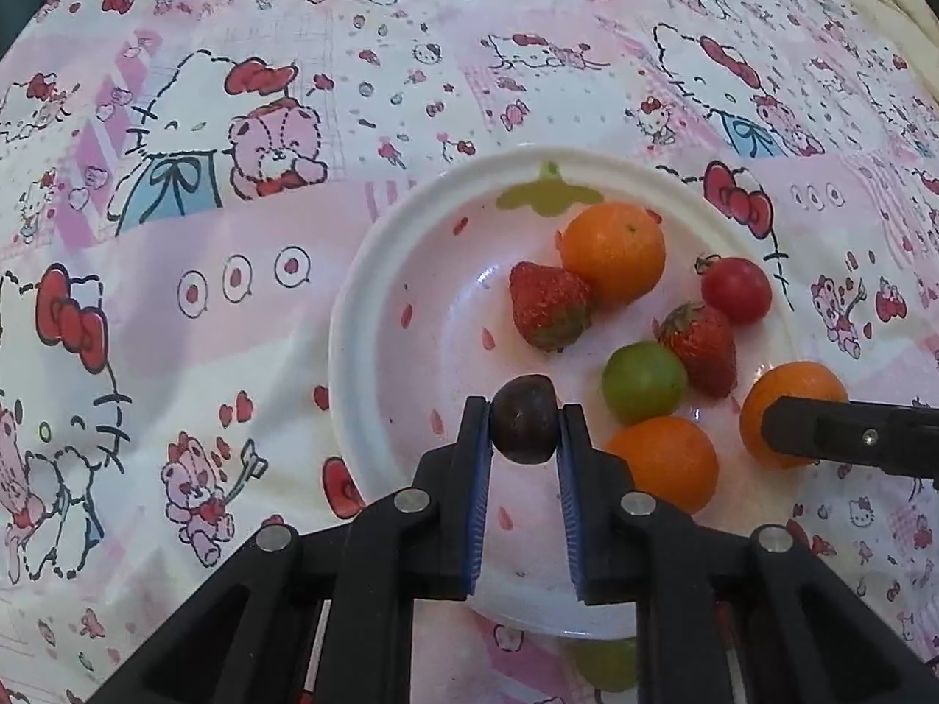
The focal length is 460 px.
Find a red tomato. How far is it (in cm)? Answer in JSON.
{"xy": [736, 288], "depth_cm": 18.0}
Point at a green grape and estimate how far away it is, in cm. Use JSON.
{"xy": [605, 661], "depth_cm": 11.5}
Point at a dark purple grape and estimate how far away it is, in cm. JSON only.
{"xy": [525, 426], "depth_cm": 10.9}
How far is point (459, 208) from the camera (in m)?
0.182
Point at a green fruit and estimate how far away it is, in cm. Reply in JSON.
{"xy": [642, 381], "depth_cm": 15.9}
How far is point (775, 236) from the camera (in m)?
0.224
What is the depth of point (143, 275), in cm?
13.2
